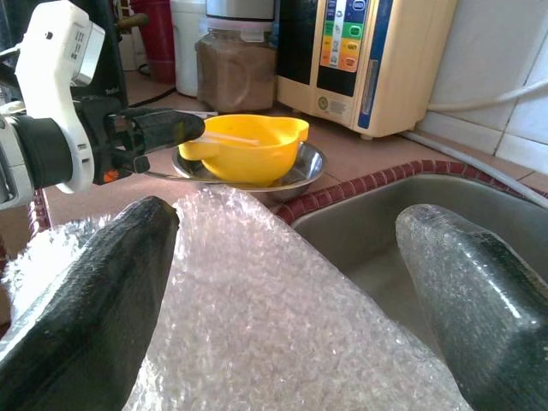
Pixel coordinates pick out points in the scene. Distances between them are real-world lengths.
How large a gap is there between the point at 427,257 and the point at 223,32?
0.538 metres

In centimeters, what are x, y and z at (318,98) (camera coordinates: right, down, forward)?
(6.8, -15.7, 52.8)

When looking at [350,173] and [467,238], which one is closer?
[467,238]

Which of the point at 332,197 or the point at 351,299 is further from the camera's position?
the point at 332,197

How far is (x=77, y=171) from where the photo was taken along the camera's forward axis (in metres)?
0.227

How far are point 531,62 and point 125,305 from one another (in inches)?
22.18

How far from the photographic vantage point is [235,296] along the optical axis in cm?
19.5

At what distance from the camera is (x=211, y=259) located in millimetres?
222

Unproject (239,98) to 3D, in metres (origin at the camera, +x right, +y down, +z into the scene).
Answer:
(-0.057, -0.167, 0.563)

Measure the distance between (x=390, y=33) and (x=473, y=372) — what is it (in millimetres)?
429

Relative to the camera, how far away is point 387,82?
44.2 centimetres

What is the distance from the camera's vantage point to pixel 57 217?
1.001 feet

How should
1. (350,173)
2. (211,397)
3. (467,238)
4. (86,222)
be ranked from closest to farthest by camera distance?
(467,238) → (211,397) → (86,222) → (350,173)

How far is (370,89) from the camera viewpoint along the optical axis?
455mm

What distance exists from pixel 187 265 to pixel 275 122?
231 mm

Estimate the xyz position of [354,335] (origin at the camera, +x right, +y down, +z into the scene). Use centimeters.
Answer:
(4.2, 7.0, 17.6)

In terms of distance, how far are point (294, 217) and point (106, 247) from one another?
0.281m

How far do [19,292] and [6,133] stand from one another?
9.6 centimetres

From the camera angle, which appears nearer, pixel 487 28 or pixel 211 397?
pixel 211 397

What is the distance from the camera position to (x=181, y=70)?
0.663 meters

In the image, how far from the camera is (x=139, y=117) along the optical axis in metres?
0.250

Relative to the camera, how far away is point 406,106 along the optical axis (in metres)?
0.487

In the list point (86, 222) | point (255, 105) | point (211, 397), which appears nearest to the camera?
point (211, 397)
